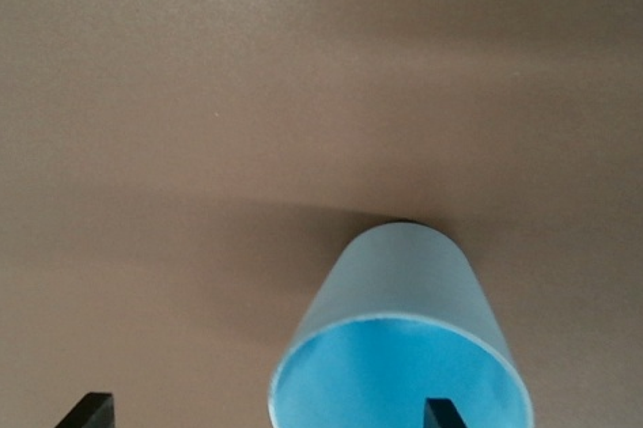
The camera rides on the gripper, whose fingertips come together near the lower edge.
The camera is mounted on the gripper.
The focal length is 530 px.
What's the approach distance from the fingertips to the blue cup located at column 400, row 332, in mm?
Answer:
75mm
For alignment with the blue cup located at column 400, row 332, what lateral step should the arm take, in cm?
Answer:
right 5.4cm
